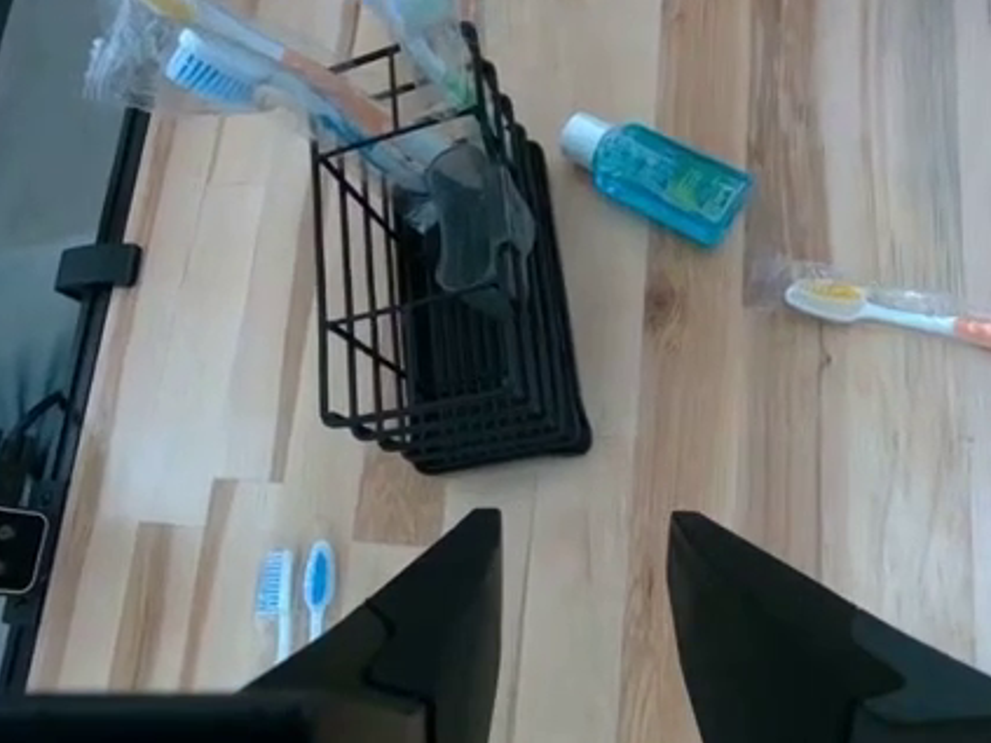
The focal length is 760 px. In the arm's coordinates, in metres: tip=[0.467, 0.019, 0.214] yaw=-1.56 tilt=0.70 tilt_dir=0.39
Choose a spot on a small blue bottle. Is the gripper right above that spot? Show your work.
Small blue bottle: at (661, 176)
Spot straight below the gripper: (699, 601)
Error right in the picture ≈ -0.003 m
Error up in the picture ≈ 0.184 m
Picture right, in the arm's axes = (cos(yaw), sin(yaw)) = (cos(-1.56), sin(-1.56)) = (0.011, -1.000)
Picture up, in the arm's axes = (-sin(yaw), cos(yaw)) = (1.000, 0.011)
Move = error right · picture right + error up · picture up = -0.003 · (0.011, -1.000) + 0.184 · (1.000, 0.011) = (0.184, 0.005) m
New position = tip + move = (0.467, 0.019) + (0.184, 0.005) = (0.651, 0.024) m
Length of the move = √(0.184² + 0.005²) = 0.184 m
Lined up (within 0.02 m)? 0.184 ≥ 0.02, so no
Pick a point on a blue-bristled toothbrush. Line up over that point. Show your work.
Blue-bristled toothbrush: at (275, 573)
Spot straight below the gripper: (699, 601)
Error right in the picture ≈ -0.195 m
Error up in the picture ≈ 0.014 m
Picture right, in the arm's axes = (cos(yaw), sin(yaw)) = (cos(-1.56), sin(-1.56)) = (0.011, -1.000)
Picture up, in the arm's axes = (-sin(yaw), cos(yaw)) = (1.000, 0.011)
Move = error right · picture right + error up · picture up = -0.195 · (0.011, -1.000) + 0.014 · (1.000, 0.011) = (0.012, 0.195) m
New position = tip + move = (0.467, 0.019) + (0.012, 0.195) = (0.479, 0.214) m
Length of the move = √(0.012² + 0.195²) = 0.195 m
Already lined up (within 0.02 m)? 0.195 ≥ 0.02, so no
